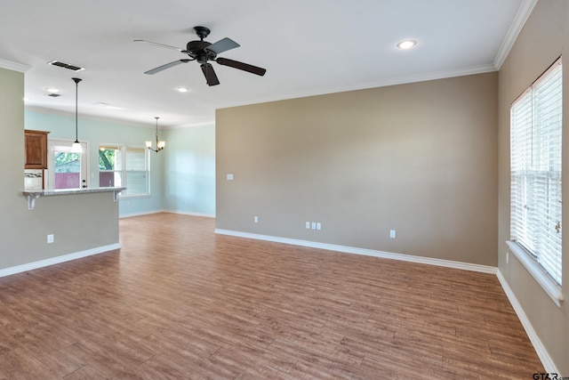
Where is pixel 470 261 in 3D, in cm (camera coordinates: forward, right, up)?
(394, 257, -98)

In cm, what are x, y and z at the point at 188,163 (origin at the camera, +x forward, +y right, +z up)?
(884, -295, 82)

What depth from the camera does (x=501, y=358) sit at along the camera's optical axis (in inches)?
81.2

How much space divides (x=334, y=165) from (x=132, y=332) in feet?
12.0

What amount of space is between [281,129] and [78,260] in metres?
3.94

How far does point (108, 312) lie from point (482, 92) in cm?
508

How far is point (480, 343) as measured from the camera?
2.24 meters

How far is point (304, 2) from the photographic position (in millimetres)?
2383

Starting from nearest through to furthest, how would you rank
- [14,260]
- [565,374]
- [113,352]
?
[565,374], [113,352], [14,260]

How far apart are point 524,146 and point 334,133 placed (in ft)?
8.72

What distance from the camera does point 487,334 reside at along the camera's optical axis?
237 centimetres

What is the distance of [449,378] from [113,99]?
648cm

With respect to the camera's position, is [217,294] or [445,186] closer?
[217,294]

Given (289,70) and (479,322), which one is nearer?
(479,322)

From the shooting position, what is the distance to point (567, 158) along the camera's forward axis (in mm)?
1689

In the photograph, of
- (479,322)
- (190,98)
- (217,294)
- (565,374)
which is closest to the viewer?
(565,374)

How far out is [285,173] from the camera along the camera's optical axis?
17.7ft

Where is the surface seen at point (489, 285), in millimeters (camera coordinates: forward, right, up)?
(3408, 2442, -1134)

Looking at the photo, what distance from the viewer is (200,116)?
7367 mm

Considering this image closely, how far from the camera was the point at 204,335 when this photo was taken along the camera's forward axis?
2.35m

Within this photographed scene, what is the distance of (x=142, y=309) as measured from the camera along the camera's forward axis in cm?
278

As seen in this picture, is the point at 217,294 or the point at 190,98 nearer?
the point at 217,294

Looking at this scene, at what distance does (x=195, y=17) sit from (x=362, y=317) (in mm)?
3144
